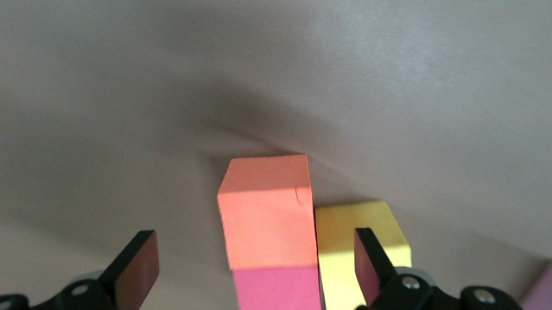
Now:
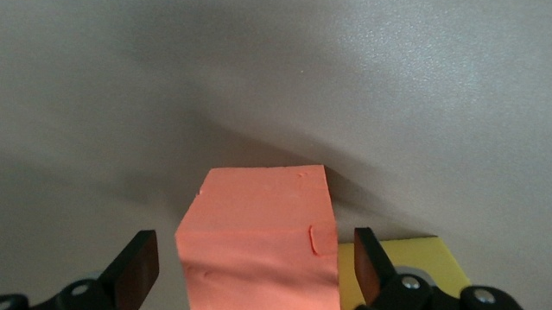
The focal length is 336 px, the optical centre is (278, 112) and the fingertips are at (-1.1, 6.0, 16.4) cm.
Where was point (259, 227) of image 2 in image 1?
[264, 186]
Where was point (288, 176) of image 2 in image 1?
[283, 161]
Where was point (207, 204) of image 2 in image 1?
[234, 177]
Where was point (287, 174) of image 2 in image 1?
[282, 160]
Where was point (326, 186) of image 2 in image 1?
[307, 166]
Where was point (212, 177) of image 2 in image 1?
[233, 163]
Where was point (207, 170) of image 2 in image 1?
[229, 160]
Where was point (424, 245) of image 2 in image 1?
[374, 209]
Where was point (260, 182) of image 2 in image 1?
[265, 165]
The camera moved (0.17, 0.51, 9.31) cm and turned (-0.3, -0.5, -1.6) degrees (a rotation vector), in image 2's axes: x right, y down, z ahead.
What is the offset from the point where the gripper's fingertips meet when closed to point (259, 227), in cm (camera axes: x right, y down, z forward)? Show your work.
Same point in image 1: (264, 186)
Lens distortion: small
With the camera's turn undone = (264, 186) rotated by (0.3, 0.5, 1.6) degrees = (265, 184)
Shift in y = 184 − 227 = -43 px
Pixels from centre = 184 − 112 = 72 px
Depth = (focal length × move down − pixels from centre × move ahead) ÷ shift = (336 × 0.51 − 72 × 9.31) ÷ (-43) = (171.36 − 670.32) ÷ (-43) = -498.96 ÷ (-43) = 11.6 cm
Right of the camera = (x − centre x) × depth ÷ focal length = (259 − 278) × 11.6 ÷ 336 = -0.7 cm
Down from the camera = (y − centre y) × depth ÷ focal length = (227 − 112) × 11.6 ÷ 336 = 4.0 cm
From the fingertips = (right, down, depth) − fingertips = (-0.7, 4.0, 11.6) − (-1.1, 6.0, 16.4) = (0.4, -2.0, -4.8) cm
Between the fingers? no
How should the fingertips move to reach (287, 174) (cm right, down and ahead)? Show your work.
Same point in image 1: (282, 160)
Lens distortion: small
With the camera's turn undone = (282, 160) rotated by (0.3, 0.5, 1.6) degrees = (284, 158)
Shift in y = 158 − 174 = -16 px
Pixels from centre = 158 − 112 = 46 px
Depth = (focal length × move down − pixels from centre × move ahead) ÷ shift = (336 × 0.51 − 46 × 9.31) ÷ (-16) = (171.36 − 428.26) ÷ (-16) = -256.9 ÷ (-16) = 16.1 cm
Right of the camera = (x − centre x) × depth ÷ focal length = (287 − 278) × 16.1 ÷ 336 = 0.4 cm
Down from the camera = (y − centre y) × depth ÷ focal length = (174 − 112) × 16.1 ÷ 336 = 3.0 cm
From the fingertips = (right, down, depth) − fingertips = (0.4, 3.0, 16.1) − (-1.1, 6.0, 16.4) = (1.5, -3.0, -0.3) cm
Between the fingers? no
